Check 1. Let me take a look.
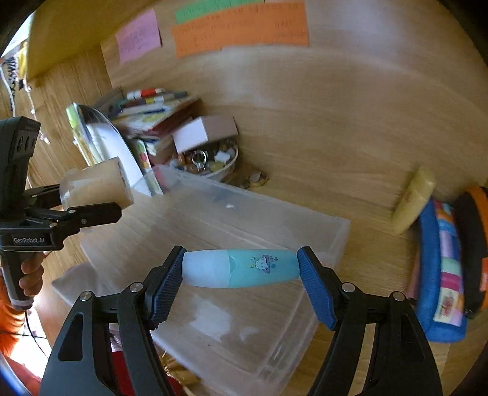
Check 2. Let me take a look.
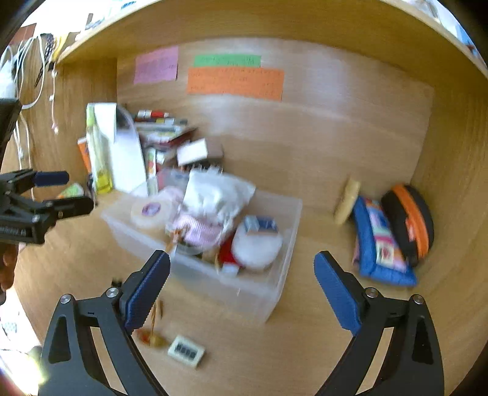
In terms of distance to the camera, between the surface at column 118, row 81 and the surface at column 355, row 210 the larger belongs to the surface at column 118, row 81.
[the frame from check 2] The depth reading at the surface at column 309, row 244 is 30.7 centimeters.
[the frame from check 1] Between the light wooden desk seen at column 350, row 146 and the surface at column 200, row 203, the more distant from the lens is the surface at column 200, row 203.
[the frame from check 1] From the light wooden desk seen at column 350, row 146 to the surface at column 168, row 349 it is 33.1 centimeters.
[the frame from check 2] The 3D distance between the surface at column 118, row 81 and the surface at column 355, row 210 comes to 68.7 centimeters.
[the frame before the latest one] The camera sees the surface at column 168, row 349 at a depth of 14.7 centimeters.
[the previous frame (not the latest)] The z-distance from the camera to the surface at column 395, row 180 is 20.1 centimeters.
